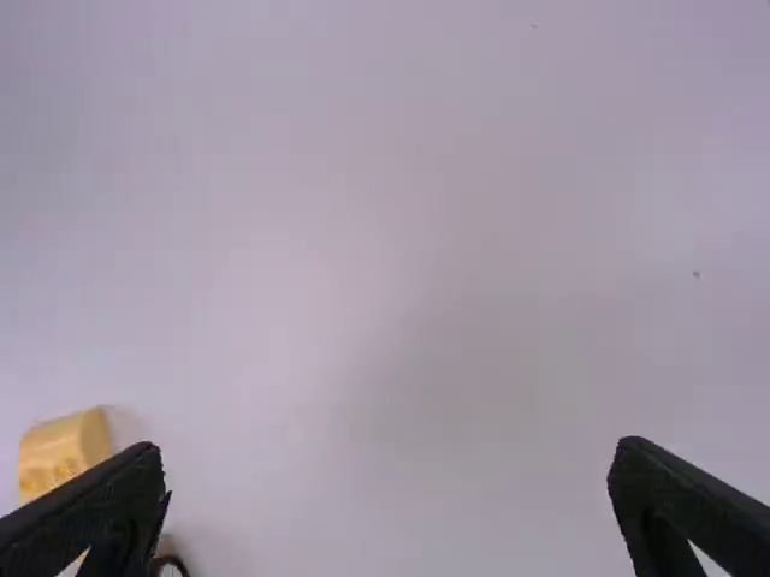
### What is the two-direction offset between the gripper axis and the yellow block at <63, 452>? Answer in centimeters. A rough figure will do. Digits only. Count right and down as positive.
(-14, 8)

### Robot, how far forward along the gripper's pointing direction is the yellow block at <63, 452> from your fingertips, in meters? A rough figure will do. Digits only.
0.08

